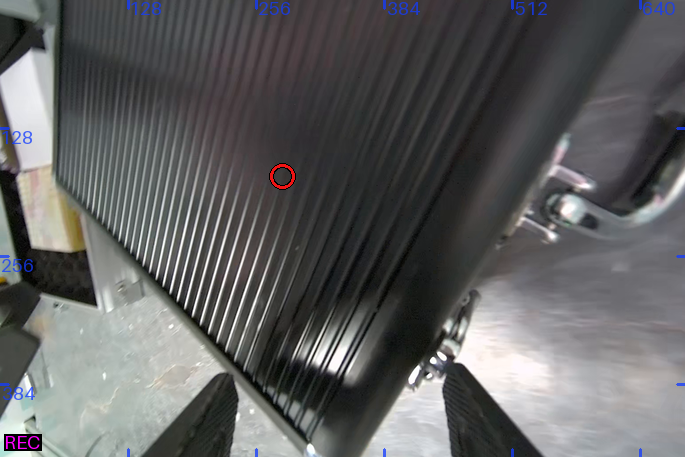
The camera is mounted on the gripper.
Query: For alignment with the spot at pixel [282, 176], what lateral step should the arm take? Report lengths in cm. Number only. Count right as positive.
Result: -1.7
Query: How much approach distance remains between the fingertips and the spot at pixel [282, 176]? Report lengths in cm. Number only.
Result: 2.7
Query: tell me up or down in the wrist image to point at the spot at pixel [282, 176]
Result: up
